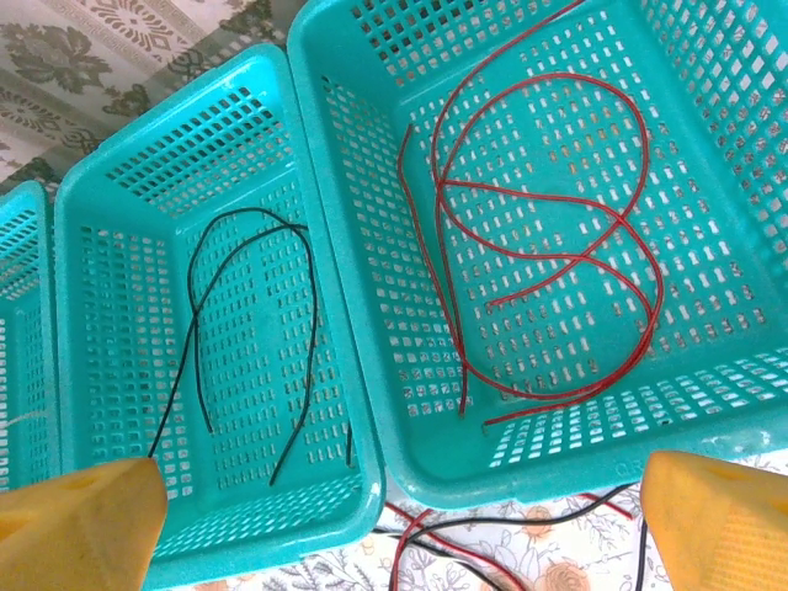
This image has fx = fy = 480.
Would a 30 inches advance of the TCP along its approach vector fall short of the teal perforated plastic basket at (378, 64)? Nope.
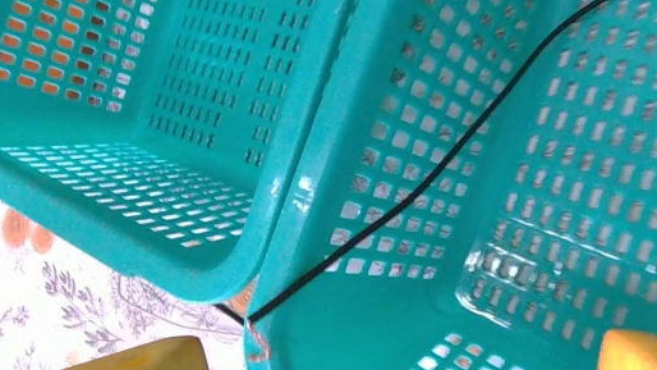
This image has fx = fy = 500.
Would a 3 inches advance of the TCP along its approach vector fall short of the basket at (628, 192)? Yep.
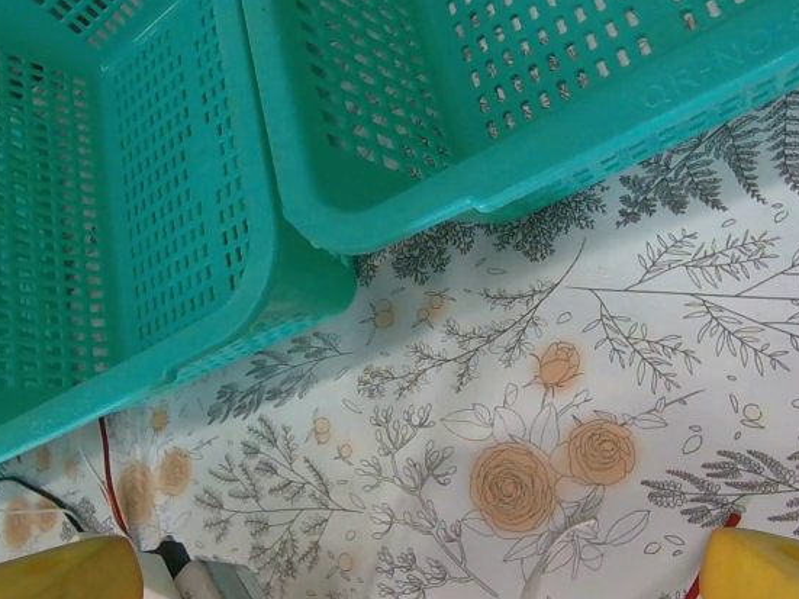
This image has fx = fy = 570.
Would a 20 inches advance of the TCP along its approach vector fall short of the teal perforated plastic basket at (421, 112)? Nope.
